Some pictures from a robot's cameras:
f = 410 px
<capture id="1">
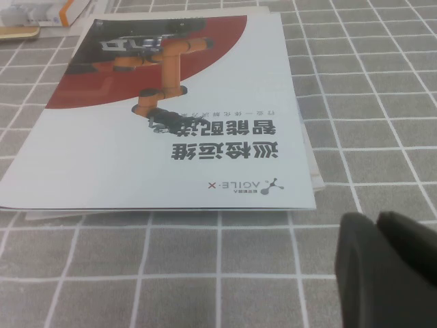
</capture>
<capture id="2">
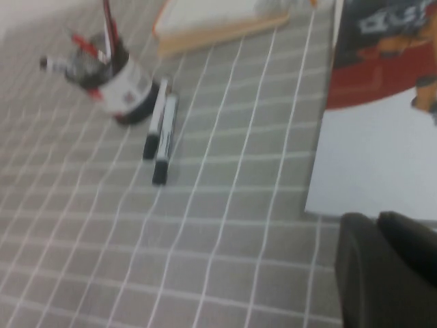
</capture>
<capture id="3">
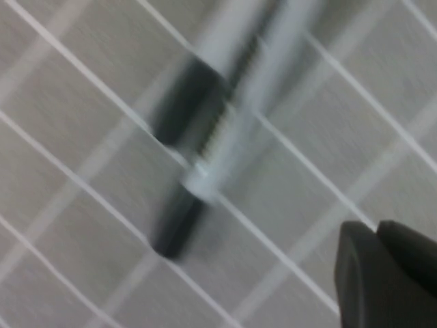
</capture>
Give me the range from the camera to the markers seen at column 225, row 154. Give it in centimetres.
~18.0 cm
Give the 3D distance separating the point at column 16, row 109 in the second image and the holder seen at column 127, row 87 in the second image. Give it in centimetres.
~32.4 cm
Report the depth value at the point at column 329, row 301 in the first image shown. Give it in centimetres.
~23.9 cm
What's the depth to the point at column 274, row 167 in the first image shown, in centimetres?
~28.3 cm
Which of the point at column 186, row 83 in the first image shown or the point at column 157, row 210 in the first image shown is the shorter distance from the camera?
The point at column 157, row 210 in the first image shown
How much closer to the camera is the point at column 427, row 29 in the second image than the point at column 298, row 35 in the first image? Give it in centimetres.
9.2 cm
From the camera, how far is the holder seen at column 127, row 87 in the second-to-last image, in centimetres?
~50.6 cm
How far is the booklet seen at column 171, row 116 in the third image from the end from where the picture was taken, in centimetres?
~33.2 cm
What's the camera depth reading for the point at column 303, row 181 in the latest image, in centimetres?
~17.7 cm
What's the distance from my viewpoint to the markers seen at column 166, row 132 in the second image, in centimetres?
~48.2 cm
